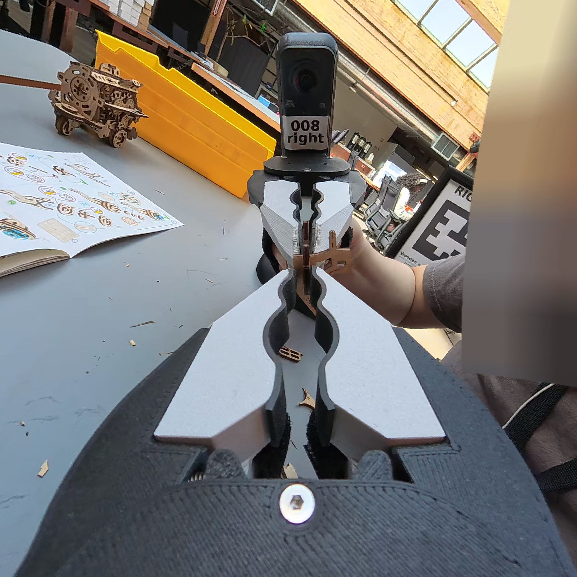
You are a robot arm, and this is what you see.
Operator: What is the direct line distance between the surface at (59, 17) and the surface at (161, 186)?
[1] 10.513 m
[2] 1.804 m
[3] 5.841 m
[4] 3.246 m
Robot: [4] 3.246 m
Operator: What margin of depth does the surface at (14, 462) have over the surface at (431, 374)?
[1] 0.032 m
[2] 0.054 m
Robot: [2] 0.054 m
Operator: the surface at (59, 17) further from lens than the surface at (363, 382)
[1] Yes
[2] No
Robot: [1] Yes
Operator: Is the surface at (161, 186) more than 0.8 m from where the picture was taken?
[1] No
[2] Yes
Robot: [1] No
